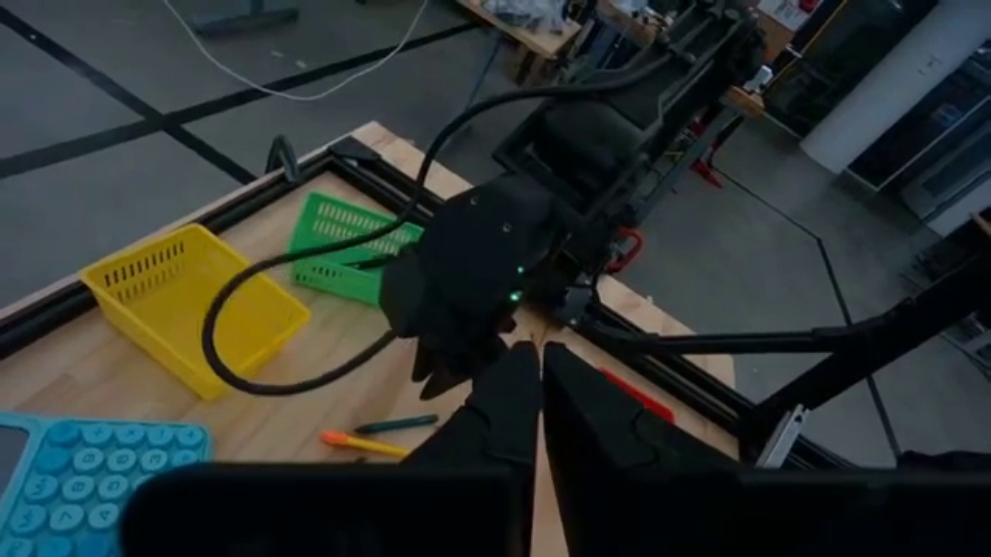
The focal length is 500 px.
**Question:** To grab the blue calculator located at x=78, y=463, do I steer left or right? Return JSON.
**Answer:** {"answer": "left"}

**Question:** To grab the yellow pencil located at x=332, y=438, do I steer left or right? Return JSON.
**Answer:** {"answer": "left"}

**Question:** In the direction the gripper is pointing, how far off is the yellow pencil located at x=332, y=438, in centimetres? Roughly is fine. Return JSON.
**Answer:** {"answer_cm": 29}

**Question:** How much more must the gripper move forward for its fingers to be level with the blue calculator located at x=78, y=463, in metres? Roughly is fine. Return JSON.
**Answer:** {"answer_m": 0.18}

